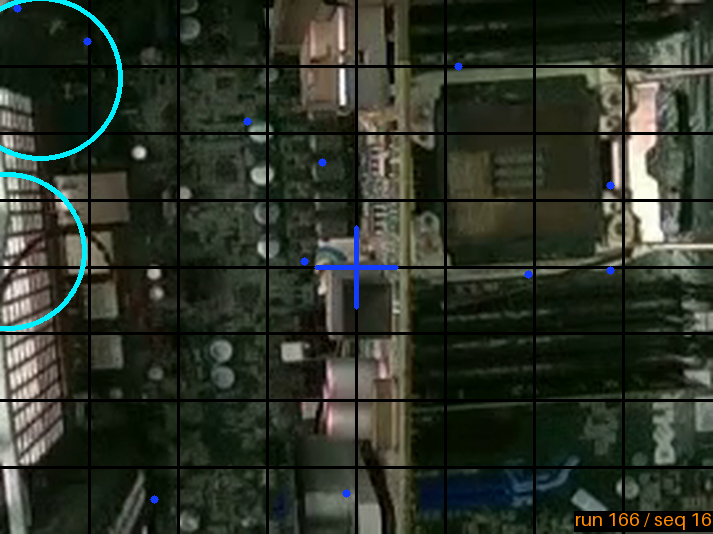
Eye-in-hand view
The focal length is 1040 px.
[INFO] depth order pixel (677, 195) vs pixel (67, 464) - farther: pixel (677, 195)
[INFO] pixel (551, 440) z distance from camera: 0.388 m
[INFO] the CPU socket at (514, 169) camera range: 0.378 m
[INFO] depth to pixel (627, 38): 0.376 m
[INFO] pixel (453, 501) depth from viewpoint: 0.385 m
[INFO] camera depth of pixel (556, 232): 0.380 m
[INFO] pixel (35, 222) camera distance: 0.325 m
